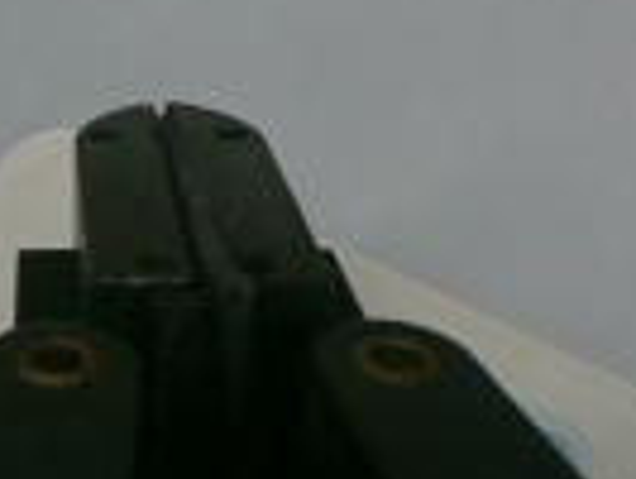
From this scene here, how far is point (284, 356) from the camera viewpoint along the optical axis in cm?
8.2

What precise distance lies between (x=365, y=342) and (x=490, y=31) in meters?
0.115

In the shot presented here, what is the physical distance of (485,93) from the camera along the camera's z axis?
0.180 m

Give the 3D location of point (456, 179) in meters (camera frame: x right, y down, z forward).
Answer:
(0.021, -0.010, 0.177)

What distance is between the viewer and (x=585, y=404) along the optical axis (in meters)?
0.140

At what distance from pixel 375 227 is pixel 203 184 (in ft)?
0.268

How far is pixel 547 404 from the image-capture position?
0.457ft

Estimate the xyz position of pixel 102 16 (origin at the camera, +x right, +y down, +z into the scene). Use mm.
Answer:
(-38, -40, 182)

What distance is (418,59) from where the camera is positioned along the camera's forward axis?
0.181 metres

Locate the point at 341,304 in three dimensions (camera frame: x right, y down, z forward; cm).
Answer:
(0.1, 0.5, 8.6)

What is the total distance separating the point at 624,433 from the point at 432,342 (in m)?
0.068

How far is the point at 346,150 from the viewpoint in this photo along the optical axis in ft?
0.581

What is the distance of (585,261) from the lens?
17.4 centimetres

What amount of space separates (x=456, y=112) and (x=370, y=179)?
0.018 meters

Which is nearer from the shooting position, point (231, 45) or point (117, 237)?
point (117, 237)

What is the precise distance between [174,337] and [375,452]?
0.80 inches

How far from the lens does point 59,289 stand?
0.293 ft

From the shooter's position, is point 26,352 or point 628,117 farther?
point 628,117

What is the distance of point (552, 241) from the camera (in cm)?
17.4

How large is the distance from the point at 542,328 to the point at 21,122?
9.1cm
